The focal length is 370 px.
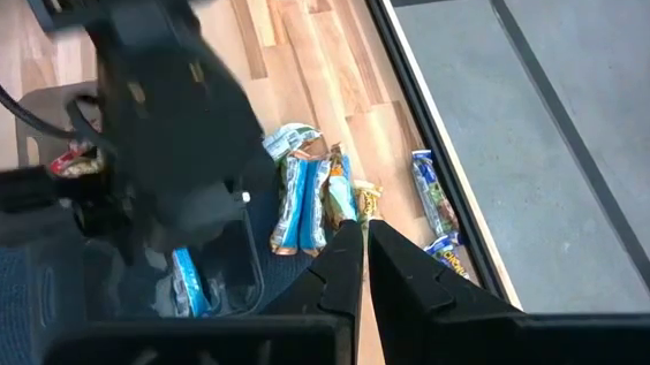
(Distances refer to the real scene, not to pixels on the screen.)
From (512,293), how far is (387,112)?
0.287 m

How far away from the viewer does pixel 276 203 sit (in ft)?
1.533

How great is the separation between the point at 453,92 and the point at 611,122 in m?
0.765

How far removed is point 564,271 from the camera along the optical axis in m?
1.380

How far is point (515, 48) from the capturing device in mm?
1724

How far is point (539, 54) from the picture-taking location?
5.686 feet

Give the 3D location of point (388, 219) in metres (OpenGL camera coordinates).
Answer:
(0.082, -0.047, -0.481)

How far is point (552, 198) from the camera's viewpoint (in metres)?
1.482

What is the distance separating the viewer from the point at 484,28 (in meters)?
1.743

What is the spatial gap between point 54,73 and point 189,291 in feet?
1.140

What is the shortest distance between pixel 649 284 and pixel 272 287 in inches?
65.08

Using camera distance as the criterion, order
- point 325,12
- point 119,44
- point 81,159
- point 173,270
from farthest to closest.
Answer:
point 325,12 → point 81,159 → point 173,270 → point 119,44

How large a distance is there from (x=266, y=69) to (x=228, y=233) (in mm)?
239

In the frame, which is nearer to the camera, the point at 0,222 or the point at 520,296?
the point at 0,222

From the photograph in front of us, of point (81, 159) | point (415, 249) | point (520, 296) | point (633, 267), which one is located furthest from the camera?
point (633, 267)

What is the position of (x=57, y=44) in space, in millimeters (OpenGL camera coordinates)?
(-359, 185, -508)

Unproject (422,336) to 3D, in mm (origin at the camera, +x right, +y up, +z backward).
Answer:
(17, -26, -64)

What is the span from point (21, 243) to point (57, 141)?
272mm

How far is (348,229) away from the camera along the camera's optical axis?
96 mm

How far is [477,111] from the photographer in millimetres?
1576

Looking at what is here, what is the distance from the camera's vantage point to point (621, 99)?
1706mm

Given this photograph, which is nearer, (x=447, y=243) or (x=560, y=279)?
(x=447, y=243)

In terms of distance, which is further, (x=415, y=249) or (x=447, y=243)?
(x=447, y=243)
